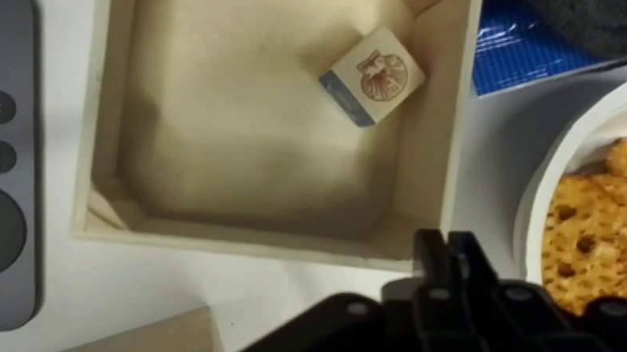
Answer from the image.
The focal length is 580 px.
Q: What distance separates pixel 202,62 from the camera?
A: 0.254 m.
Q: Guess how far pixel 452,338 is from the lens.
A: 0.101 m.
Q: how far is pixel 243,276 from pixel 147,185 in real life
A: 0.058 m.
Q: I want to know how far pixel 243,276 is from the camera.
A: 0.261 m.
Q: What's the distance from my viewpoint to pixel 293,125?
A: 0.262 m.
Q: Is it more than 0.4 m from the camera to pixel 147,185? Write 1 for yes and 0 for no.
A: 0
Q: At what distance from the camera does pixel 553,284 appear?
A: 0.259 m.
